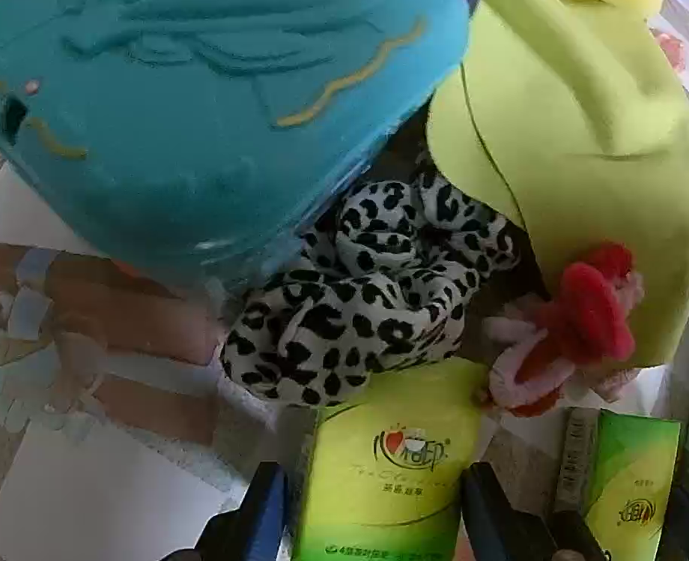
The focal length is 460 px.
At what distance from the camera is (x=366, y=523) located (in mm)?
102

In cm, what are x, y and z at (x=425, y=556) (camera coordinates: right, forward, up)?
(2.1, 10.2, -7.1)

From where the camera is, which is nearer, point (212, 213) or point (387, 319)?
point (212, 213)

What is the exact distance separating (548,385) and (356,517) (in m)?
0.059

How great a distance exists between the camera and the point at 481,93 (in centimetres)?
10.9

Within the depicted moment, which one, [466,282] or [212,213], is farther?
[466,282]

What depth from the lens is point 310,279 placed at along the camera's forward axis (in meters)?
0.107

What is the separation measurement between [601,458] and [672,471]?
37mm

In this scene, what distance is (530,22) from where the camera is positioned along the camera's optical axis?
0.364 feet

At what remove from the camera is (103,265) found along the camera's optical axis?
0.128m

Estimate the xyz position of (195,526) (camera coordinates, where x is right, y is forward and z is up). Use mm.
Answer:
(-45, 115, -70)

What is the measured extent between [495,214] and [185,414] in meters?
0.101

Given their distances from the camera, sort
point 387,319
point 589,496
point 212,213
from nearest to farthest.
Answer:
point 212,213 → point 387,319 → point 589,496

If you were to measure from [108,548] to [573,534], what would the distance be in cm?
12.8

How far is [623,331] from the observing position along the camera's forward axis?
0.100 m

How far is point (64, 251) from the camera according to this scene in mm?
127

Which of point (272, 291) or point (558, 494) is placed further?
point (558, 494)

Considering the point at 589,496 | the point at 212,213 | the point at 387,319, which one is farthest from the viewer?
the point at 589,496

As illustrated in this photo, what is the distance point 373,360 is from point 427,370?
0.023 meters

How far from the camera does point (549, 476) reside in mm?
139

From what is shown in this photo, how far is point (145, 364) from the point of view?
4.88 inches

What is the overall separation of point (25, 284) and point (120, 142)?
0.103m

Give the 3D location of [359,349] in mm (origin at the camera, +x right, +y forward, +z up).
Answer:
(3, 95, -14)
